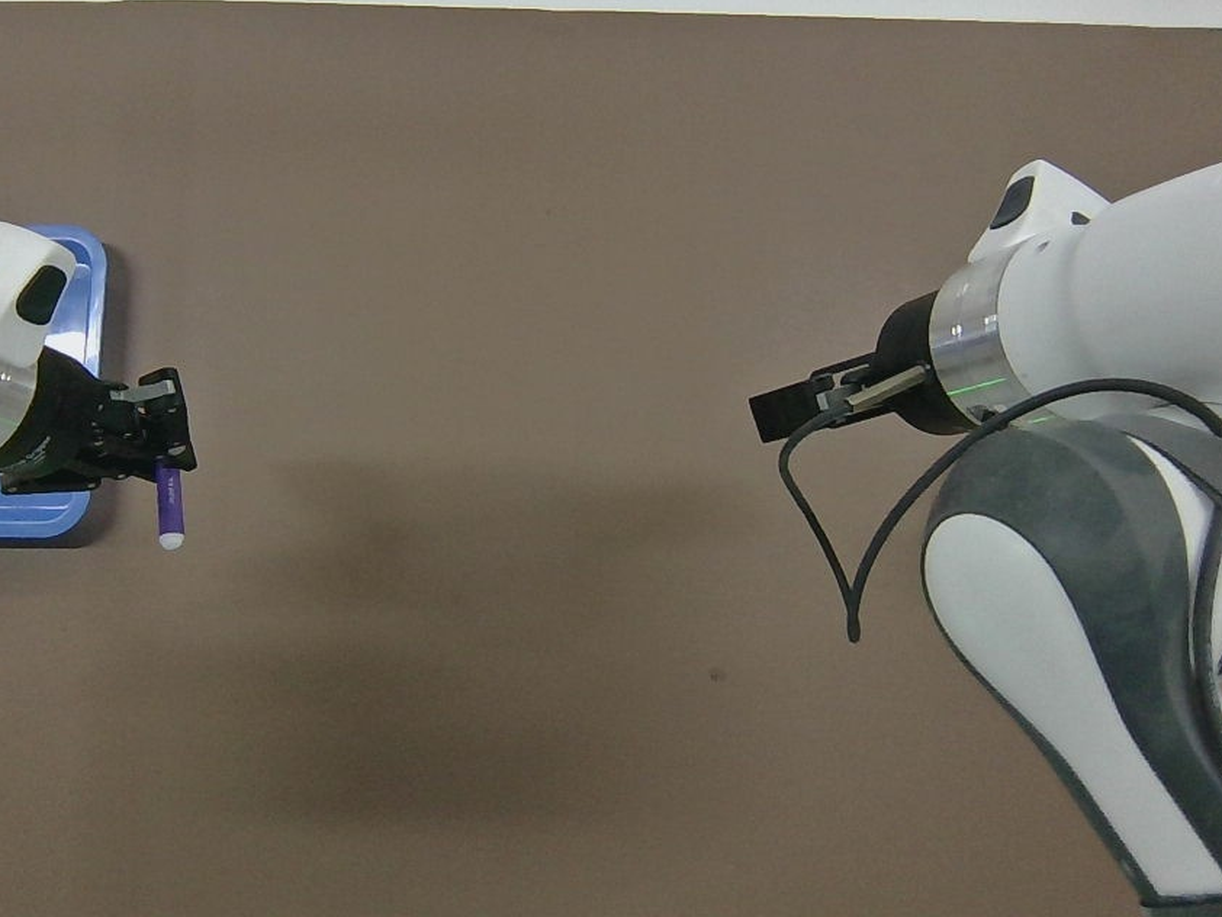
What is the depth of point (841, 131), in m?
0.93
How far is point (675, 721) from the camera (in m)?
0.85
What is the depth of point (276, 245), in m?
0.90
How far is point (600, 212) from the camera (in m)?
0.91
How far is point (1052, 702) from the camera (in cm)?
32.9
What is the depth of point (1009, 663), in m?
0.34
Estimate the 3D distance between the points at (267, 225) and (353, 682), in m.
0.41
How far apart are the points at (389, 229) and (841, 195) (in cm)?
41.8
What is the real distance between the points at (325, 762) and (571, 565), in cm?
26.3
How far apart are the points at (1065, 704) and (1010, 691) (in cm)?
2.3
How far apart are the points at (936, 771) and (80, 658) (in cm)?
73.4
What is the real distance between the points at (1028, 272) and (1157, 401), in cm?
7.3
